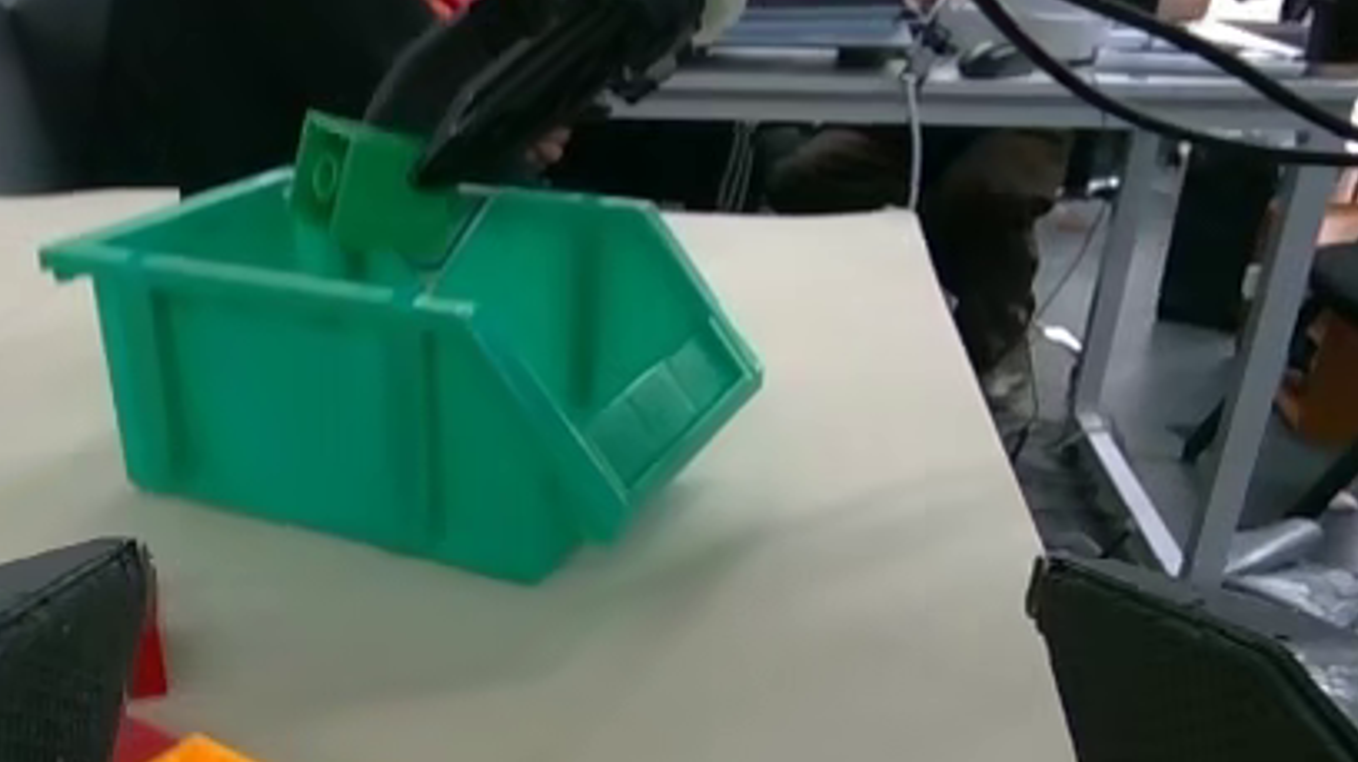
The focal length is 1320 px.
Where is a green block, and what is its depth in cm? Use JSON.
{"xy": [444, 374], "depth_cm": 34.5}
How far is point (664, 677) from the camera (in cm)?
34.4
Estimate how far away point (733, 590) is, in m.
0.382
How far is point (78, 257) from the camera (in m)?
0.375
